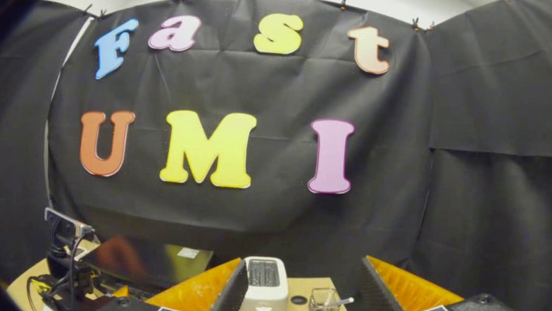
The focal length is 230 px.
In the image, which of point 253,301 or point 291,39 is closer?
point 253,301

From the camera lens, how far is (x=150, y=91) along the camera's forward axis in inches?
31.38

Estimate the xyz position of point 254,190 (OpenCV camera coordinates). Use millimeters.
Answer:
(-78, 139, 803)

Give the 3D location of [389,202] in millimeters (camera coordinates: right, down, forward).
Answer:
(452, 205, 804)

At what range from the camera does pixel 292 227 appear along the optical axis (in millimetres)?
795

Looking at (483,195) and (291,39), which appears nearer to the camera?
(483,195)

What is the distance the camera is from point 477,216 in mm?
504

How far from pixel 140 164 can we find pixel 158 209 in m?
0.21

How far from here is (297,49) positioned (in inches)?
32.71

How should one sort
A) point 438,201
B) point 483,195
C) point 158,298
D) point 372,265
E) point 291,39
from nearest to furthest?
point 158,298
point 372,265
point 483,195
point 438,201
point 291,39

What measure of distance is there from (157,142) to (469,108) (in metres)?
1.21

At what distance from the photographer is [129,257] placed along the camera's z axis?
1.446 ft

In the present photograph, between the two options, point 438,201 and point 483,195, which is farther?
point 438,201

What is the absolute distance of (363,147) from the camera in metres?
0.82

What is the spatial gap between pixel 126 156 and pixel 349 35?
3.625 ft

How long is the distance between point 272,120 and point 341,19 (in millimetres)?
666

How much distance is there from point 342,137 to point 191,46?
753 millimetres

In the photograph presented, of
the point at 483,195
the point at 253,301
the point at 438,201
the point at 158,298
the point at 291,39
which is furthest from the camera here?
the point at 291,39

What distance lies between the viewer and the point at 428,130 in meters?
0.82

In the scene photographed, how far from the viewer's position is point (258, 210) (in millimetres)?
794

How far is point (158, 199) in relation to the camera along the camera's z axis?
0.78m

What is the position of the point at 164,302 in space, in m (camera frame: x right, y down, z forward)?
(-0.058, 0.079, 0.078)

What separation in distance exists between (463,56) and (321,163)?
833 mm
